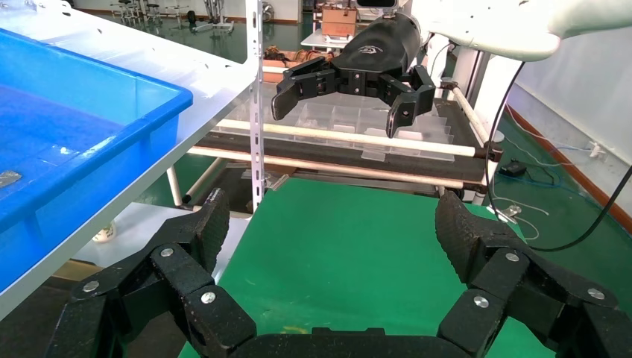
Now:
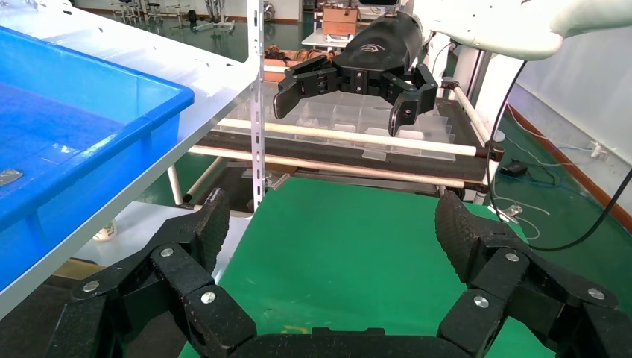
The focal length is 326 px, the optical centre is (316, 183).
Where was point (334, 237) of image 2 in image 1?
[333, 238]
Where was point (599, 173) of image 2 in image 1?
[598, 173]
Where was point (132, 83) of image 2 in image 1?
[130, 84]
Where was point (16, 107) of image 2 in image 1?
[15, 108]
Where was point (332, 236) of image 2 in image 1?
[331, 236]
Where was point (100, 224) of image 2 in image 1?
[100, 225]
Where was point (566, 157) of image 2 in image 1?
[565, 157]
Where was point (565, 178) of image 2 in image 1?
[564, 178]
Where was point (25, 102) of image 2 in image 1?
[24, 104]
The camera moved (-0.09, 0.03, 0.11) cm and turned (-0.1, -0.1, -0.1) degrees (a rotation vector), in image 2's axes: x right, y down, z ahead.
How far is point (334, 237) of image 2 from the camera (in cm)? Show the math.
Match in image 1: (333, 238)
Lens distortion: small
Corrected for the turn = (333, 238) rotated by (0.1, 0.1, 0.1) degrees = (333, 237)
Parallax in x = 333 − 334 = -1 px, too small to triangulate
Estimated depth ≈ 67.1 cm
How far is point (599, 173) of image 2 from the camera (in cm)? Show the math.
Match in image 1: (598, 173)
Lens distortion: small
Corrected for the turn = (598, 173) rotated by (0.1, 0.1, 0.1) degrees = (599, 173)
Parallax in x = 599 − 599 = 0 px, too small to triangulate
Estimated depth ≈ 220.6 cm
